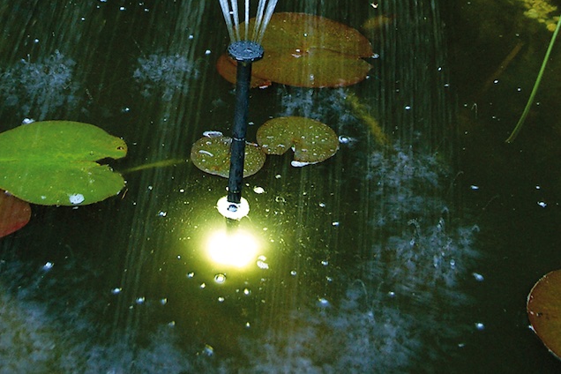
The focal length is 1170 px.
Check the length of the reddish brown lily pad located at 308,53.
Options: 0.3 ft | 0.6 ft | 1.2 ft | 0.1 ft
0.6 ft
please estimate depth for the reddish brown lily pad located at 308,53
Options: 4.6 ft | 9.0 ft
4.6 ft
